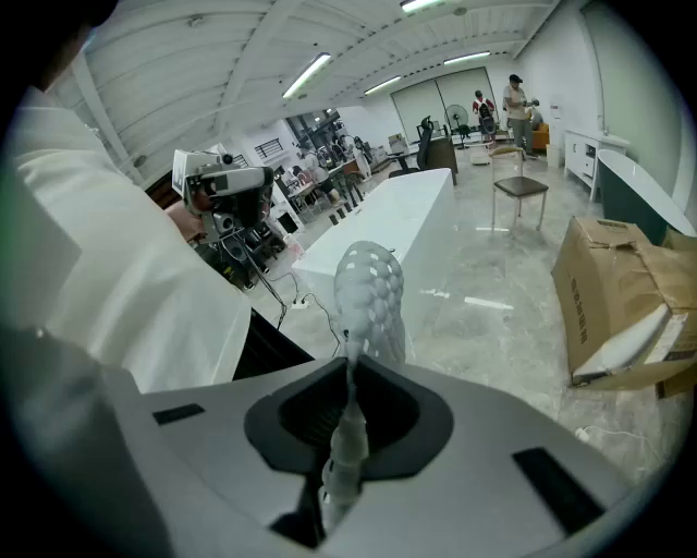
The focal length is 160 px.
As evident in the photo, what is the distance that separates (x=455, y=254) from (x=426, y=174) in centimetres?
77.9

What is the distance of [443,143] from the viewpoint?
5.802 feet

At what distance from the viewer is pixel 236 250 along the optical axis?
222.3 cm

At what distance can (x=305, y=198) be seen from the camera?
4.071m

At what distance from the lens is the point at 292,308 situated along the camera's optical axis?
1.699 m

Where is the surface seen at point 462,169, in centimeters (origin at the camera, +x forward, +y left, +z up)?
(249.5, -214.1, 207.4)

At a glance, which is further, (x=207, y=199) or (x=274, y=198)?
(x=274, y=198)

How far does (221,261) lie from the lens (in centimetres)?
218.6

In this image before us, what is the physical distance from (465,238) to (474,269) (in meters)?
0.414

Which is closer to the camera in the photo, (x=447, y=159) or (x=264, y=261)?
(x=447, y=159)

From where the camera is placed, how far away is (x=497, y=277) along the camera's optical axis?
36.61 inches

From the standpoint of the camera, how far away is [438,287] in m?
1.083

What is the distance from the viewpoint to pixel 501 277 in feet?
2.995

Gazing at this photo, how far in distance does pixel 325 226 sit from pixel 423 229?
2.722 m

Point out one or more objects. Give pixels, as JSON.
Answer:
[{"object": "mat", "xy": [368, 294]}]

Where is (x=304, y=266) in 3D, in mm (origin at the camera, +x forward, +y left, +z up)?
(989, 290, 62)

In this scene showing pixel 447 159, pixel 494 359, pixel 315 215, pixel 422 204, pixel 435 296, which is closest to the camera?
pixel 494 359

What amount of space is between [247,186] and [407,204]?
104.5 cm
